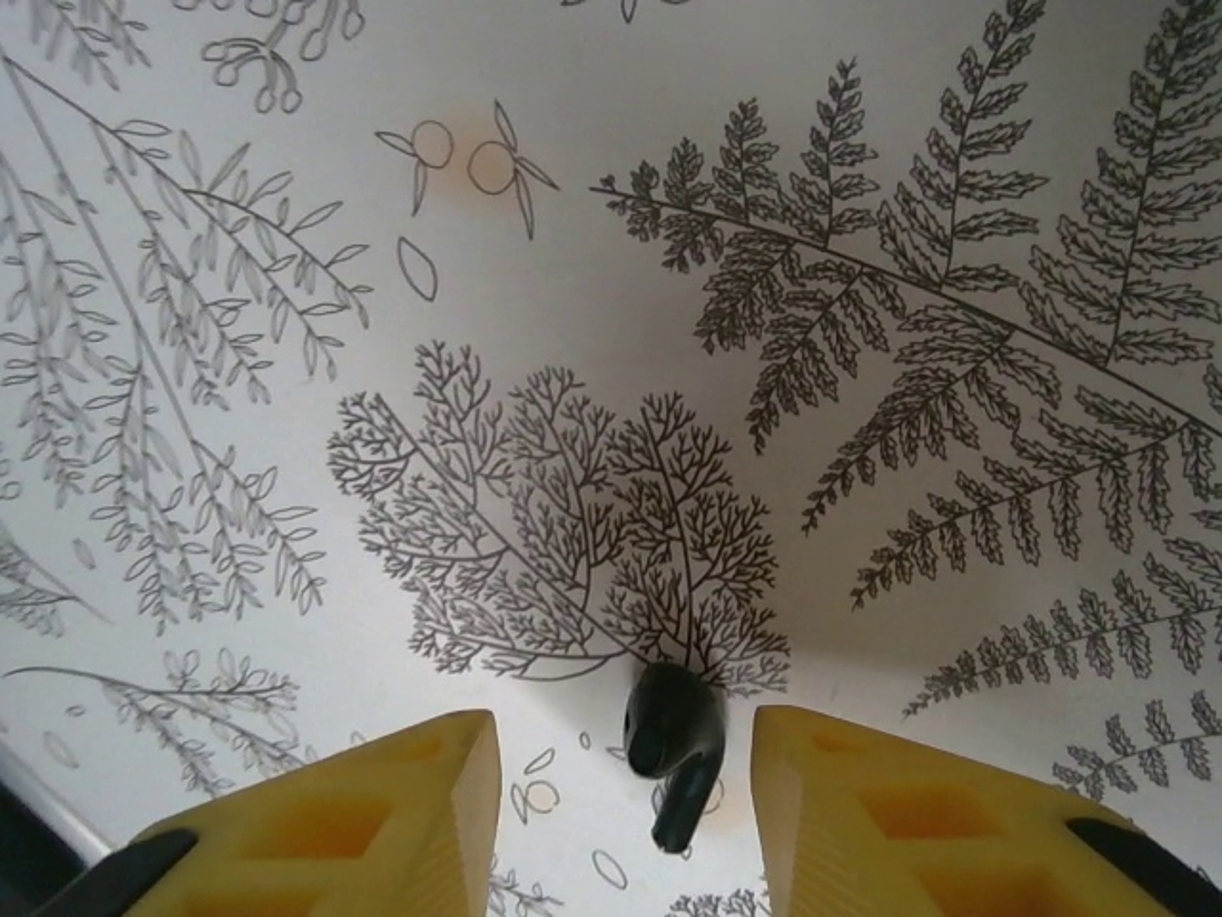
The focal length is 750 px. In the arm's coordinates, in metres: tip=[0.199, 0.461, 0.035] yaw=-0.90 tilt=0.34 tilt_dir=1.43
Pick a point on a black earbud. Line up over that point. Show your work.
Black earbud: pixel (673, 721)
Spot straight below the gripper: (645, 693)
Gap right in the picture ≈ 0.004 m
Gap up in the picture ≈ -0.003 m
Picture right, in the arm's axes = (cos(yaw), sin(yaw)) = (cos(-0.90), sin(-0.90)) = (0.622, -0.783)
Picture up, in the arm's axes = (-sin(yaw), cos(yaw)) = (0.783, 0.622)
Move = gap right × picture right + gap up × picture up = 0.004 × (0.622, -0.783) + (-0.003) × (0.783, 0.622) = (0.000, -0.005) m
New position = tip + move = (0.199, 0.461) + (0.000, -0.005) = (0.199, 0.456) m
Distance to move = √(0.000² + (-0.005)²) = 0.005 m
Lined up to begin with (within 0.02 m)? 0.005 < 0.02, so yes
